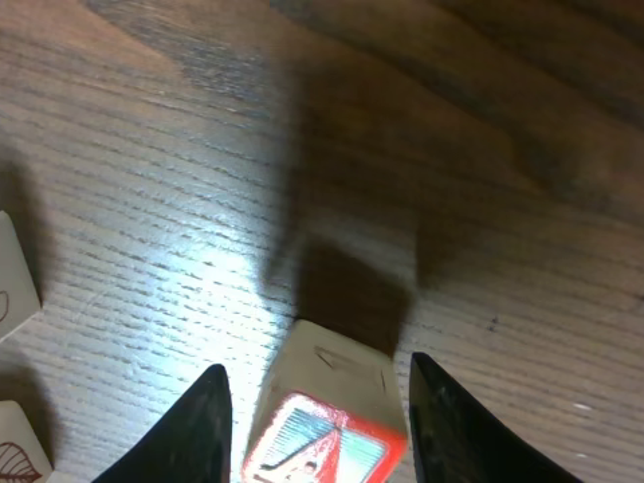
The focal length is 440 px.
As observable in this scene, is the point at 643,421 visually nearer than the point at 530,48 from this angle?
No

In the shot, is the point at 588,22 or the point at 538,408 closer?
the point at 588,22

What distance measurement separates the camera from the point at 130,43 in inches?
3.78

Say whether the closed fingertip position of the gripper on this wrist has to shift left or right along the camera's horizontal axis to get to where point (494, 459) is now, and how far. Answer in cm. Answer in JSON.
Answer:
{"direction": "right", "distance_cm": 2.6}

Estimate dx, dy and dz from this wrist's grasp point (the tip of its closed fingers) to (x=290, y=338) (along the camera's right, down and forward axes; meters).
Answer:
(-0.005, -0.010, 0.017)

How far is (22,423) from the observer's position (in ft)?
0.417

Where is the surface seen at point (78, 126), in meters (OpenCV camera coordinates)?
(-0.059, -0.028, 0.102)

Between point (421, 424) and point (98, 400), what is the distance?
0.314 ft

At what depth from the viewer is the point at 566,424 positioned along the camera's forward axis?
4.98 inches

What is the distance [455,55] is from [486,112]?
14mm

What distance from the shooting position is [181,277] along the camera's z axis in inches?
4.49

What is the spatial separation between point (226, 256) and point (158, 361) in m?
0.039

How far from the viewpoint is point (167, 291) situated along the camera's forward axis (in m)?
0.115

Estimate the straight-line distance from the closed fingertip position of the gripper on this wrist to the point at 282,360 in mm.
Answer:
12

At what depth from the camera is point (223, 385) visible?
89 millimetres

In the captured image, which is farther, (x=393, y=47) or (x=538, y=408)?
(x=538, y=408)

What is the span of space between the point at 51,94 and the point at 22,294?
0.170 feet

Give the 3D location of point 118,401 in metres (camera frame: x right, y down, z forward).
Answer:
(-0.061, 0.048, 0.127)

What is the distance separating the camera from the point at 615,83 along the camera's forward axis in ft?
0.321

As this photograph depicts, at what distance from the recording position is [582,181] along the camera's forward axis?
105 mm

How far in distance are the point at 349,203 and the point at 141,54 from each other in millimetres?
59

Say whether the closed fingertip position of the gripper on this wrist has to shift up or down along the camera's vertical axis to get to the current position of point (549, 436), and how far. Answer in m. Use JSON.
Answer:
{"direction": "down", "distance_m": 0.022}

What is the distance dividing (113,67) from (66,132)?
20 millimetres

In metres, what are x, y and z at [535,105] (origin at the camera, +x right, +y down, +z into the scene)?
(0.048, -0.031, 0.099)

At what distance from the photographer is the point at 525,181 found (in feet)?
0.344
